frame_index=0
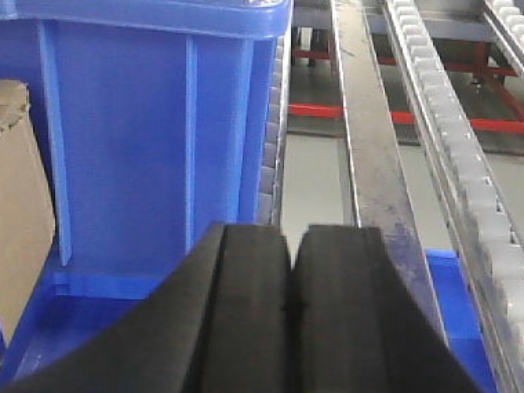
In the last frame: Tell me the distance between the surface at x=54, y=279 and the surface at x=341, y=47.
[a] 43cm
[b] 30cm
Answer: a
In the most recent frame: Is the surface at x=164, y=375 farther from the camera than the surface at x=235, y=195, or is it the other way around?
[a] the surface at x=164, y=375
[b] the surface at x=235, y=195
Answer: b
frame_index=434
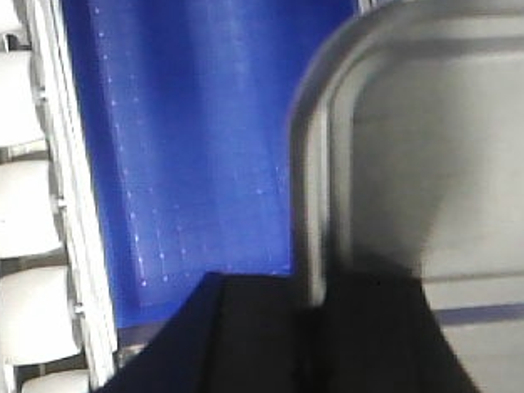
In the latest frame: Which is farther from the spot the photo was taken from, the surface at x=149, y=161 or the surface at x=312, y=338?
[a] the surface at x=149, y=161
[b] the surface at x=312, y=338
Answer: a
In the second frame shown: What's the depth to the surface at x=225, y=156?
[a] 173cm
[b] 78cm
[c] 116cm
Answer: b
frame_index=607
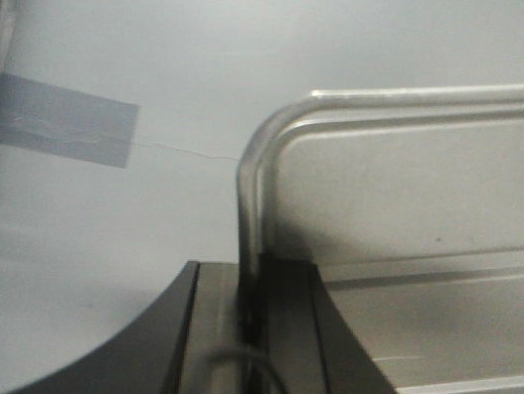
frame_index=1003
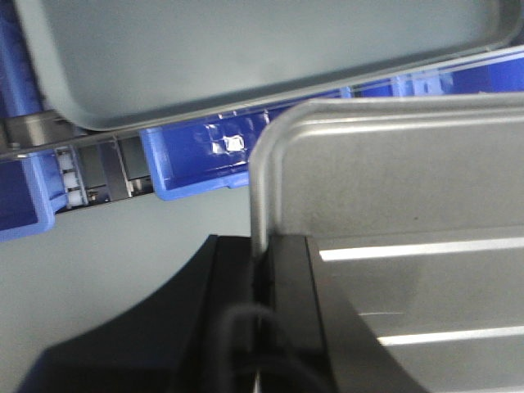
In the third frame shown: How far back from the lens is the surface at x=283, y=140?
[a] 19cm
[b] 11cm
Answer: b
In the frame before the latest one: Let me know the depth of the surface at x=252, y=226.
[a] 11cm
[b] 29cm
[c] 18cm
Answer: a
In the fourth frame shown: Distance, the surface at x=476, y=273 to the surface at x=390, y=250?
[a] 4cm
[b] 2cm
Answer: a
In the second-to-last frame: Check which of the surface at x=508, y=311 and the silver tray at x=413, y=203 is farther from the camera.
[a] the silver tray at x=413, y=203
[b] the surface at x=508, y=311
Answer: b
